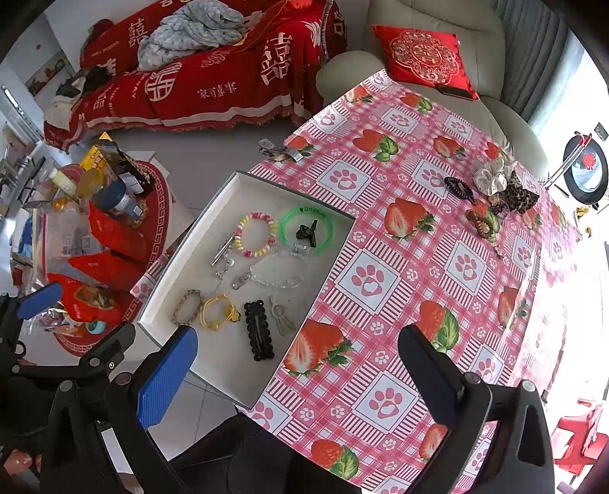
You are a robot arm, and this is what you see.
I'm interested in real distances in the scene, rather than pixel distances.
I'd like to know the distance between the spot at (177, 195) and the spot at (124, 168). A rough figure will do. 562 millimetres.
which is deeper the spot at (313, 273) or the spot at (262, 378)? The spot at (313, 273).
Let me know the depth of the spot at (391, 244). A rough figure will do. 347 millimetres.
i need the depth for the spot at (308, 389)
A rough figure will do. 274 millimetres.
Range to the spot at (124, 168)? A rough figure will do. 529 millimetres.
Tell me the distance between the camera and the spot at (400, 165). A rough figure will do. 407 millimetres.
